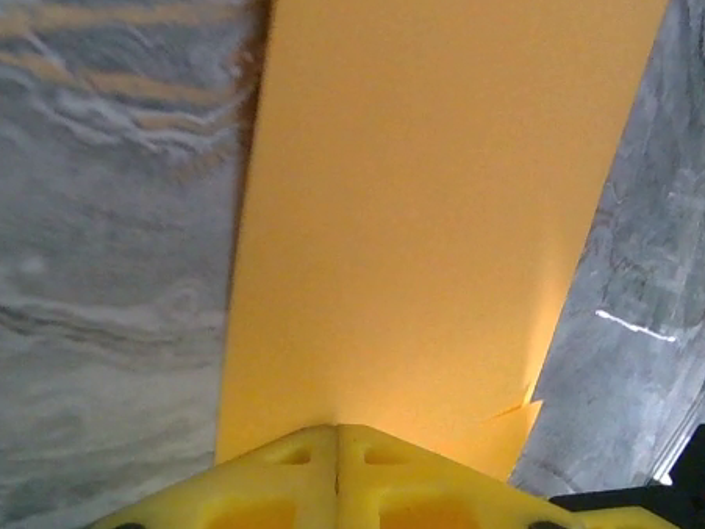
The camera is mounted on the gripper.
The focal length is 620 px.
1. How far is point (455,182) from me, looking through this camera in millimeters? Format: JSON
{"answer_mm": 98}
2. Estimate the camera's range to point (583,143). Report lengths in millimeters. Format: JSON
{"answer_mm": 137}
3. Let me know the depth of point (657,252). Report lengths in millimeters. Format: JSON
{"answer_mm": 241}
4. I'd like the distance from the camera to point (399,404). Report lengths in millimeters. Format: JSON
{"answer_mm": 109}
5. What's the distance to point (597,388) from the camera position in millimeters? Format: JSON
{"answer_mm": 236}
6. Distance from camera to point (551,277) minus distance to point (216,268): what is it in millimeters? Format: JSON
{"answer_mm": 83}
